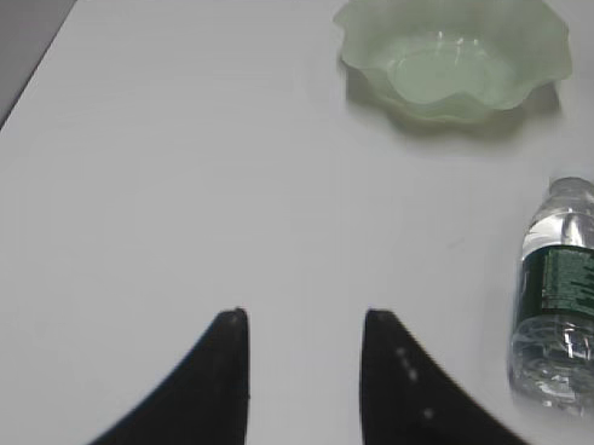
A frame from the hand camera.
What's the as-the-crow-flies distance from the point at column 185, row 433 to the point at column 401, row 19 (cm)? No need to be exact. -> 60
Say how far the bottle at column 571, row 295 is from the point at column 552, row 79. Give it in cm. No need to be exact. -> 23
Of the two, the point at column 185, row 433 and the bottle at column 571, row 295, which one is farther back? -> bottle at column 571, row 295
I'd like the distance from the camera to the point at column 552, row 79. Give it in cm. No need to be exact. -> 50
